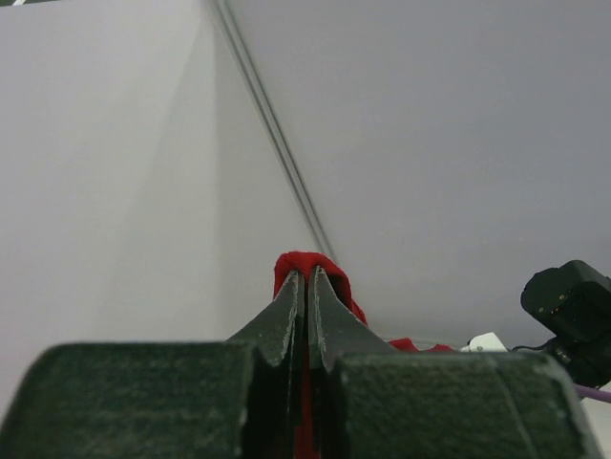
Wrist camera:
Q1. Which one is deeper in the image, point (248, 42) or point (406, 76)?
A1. Point (248, 42)

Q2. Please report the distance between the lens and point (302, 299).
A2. 111 mm

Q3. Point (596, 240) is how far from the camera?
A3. 668 mm

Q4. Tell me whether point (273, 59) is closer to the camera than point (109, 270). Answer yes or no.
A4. No

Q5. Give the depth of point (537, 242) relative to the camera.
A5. 722 mm

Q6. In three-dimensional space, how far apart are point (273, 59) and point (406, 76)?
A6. 283 mm

